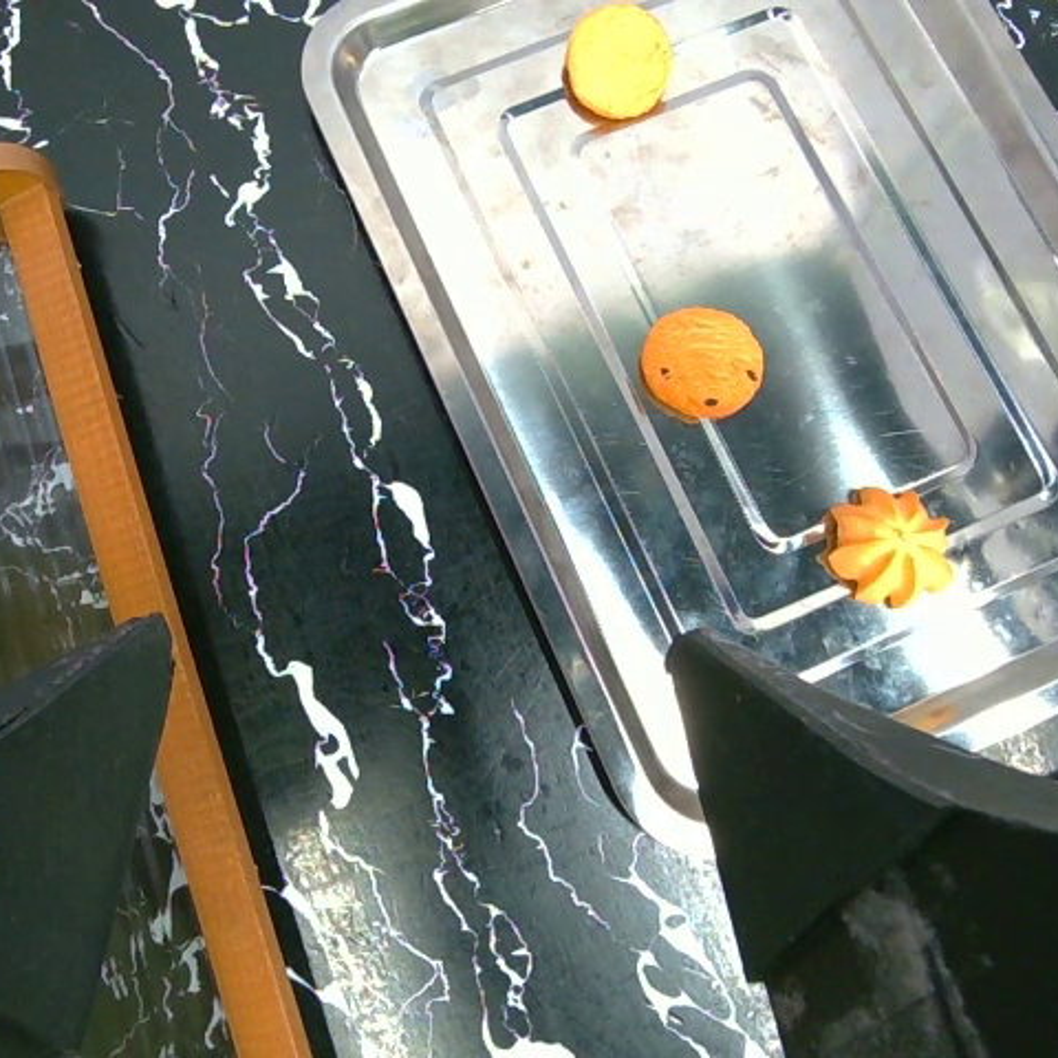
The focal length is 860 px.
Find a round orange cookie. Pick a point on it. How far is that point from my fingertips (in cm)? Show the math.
Where the fingertips would meet: pixel (426, 648), depth ≈ 14.9 cm
Round orange cookie: pixel (702, 362), depth ≈ 31.0 cm
Ahead = object depth - fingertip depth = 31.0 - 14.9 = 16.1 cm
Right of the fingertips ≈ 9.8 cm
Down from the fingertips ≈ -8.2 cm
Total distance = sqrt(ahead^2 + right^2 + down^2) = sqrt(16.1^2 + 9.8^2 + (-8.2)^2) = 20.6 cm
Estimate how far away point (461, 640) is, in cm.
30.3
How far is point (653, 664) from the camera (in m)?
0.30
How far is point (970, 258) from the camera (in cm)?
32.5
